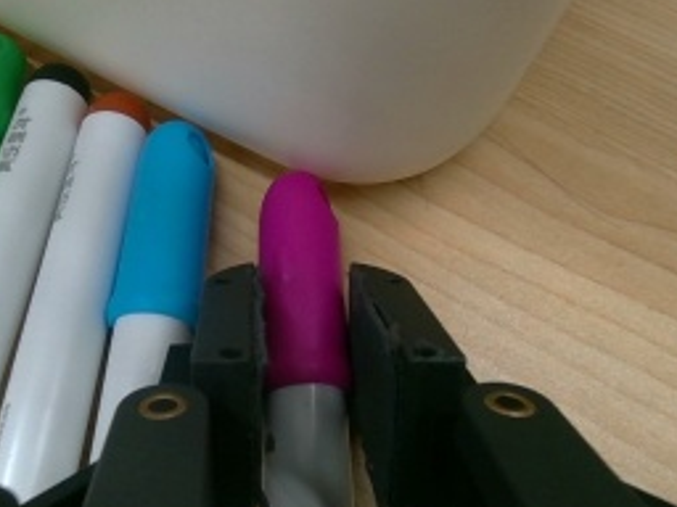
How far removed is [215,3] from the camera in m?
0.100

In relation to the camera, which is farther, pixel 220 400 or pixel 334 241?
pixel 334 241

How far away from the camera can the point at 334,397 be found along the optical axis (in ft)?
0.266

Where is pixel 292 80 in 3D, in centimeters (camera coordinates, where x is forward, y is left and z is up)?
(10.6, 0.9, 3.2)

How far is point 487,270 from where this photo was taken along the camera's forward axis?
13.0 cm

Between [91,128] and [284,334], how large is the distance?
69mm

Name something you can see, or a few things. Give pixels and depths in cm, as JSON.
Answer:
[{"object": "blue-capped marker", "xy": [162, 215], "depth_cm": 10.9}, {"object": "magenta-capped marker", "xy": [300, 260], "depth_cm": 9.2}]

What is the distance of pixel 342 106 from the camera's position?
10.8cm

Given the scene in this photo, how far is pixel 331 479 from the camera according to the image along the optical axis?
0.074 m

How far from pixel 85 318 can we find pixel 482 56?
8.2 centimetres

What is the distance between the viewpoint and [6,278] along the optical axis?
99 millimetres

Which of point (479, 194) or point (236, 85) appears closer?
point (236, 85)

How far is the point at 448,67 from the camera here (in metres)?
0.099

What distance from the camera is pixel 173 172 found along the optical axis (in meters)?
0.115

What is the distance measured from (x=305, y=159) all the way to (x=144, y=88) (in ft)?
0.142

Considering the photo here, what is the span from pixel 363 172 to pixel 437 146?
16 millimetres

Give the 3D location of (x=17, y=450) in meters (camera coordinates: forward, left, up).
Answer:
(0.086, 0.052, -0.032)

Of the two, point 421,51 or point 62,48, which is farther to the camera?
point 62,48
